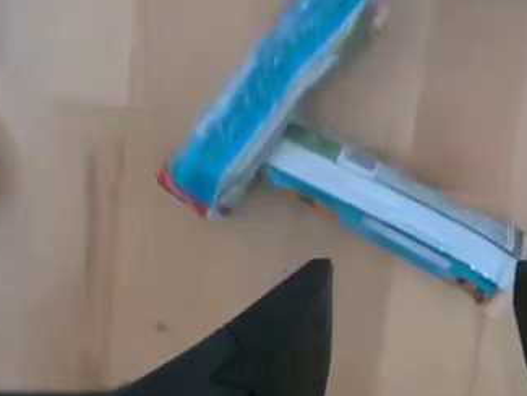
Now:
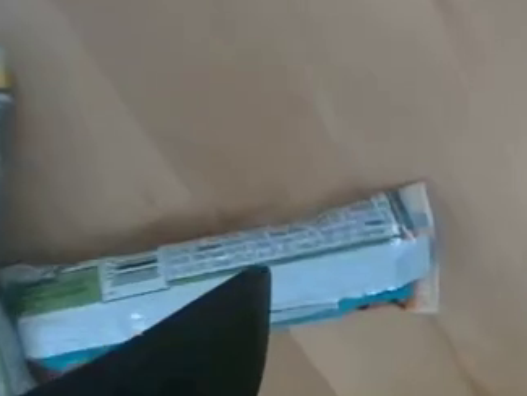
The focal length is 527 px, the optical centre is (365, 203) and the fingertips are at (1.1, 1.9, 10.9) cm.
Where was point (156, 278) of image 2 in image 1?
[371, 171]
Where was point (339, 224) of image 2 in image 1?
[483, 222]
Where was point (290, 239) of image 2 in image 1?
[454, 208]
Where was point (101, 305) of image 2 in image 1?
[331, 164]
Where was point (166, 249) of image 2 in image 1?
[383, 164]
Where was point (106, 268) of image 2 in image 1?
[347, 148]
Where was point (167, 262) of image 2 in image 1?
[381, 169]
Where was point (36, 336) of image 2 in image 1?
[282, 155]
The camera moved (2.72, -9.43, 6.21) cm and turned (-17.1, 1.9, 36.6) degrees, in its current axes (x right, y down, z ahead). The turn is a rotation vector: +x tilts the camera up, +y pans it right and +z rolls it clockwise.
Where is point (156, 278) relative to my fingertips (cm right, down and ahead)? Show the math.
Same point in image 1: (371, 171)
Lens distortion: small
Without the rotation = (371, 171) rotated by (17.1, -1.9, -36.6) degrees = (282, 25)
Parallax in y = 25 − 278 = -253 px
Pixels from centre = 25 − 203 = -178 px
Depth = (focal length × move down − pixels from centre × move ahead) / parallax = (527 × (-9.43) − (-178) × 6.21) / (-253) = (-4969.61 − (-1105.38)) / (-253) = -3864.23 / (-253) = 15.3 cm
Right of the camera = (x − centre x) × depth / focal length = (156 − 365) × 15.3 / 527 = -6.1 cm
Down from the camera = (y − centre y) × depth / focal length = (278 − 203) × 15.3 / 527 = 2.2 cm
Offset = (right, down, depth) − fingertips = (-6.1, 2.2, 15.3) − (1.1, 1.9, 10.9) = (-7.2, 0.3, 4.4) cm
Is that point where the fingertips would close? no
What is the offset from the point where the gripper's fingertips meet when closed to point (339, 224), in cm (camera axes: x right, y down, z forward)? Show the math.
Same point in image 1: (483, 222)
Lens distortion: small
Without the rotation = (483, 222) rotated by (17.1, -1.9, -36.6) degrees = (409, -1)
Parallax in y = -1 − 224 = -225 px
Pixels from centre = -1 − 203 = -204 px
Depth = (focal length × move down − pixels from centre × move ahead) / parallax = (527 × (-9.43) − (-204) × 6.21) / (-225) = (-4969.61 − (-1266.84)) / (-225) = -3702.77 / (-225) = 16.5 cm
Right of the camera = (x − centre x) × depth / focal length = (339 − 365) × 16.5 / 527 = -0.8 cm
Down from the camera = (y − centre y) × depth / focal length = (224 − 203) × 16.5 / 527 = 0.7 cm
Offset = (right, down, depth) − fingertips = (-0.8, 0.7, 16.5) − (1.1, 1.9, 10.9) = (-1.9, -1.2, 5.6) cm
Is that point where the fingertips would close? no
